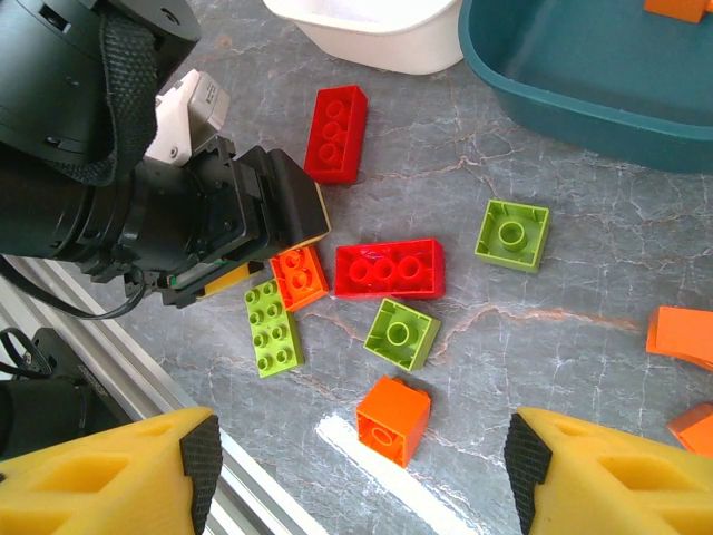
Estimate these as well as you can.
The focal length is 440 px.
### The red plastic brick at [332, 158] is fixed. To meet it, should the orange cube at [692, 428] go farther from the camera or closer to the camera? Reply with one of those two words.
farther

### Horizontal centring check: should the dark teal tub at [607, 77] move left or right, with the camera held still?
left

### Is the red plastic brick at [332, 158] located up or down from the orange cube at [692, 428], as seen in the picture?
up

